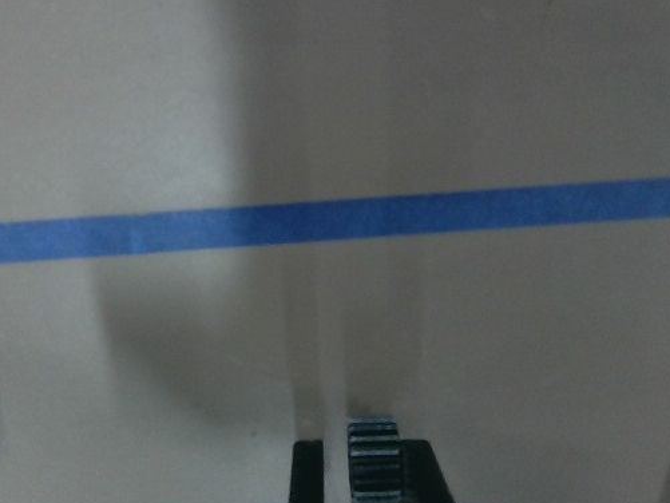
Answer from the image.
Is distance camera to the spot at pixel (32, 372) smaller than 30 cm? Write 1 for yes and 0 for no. 1
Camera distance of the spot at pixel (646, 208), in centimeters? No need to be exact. I'd say 15 cm.
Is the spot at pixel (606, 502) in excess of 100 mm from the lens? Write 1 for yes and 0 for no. 1
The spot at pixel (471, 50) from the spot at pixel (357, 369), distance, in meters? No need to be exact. Approximately 0.08 m.
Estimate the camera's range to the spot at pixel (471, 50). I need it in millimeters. Maybe 142 mm.
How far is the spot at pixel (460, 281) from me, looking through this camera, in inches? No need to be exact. About 6 in.
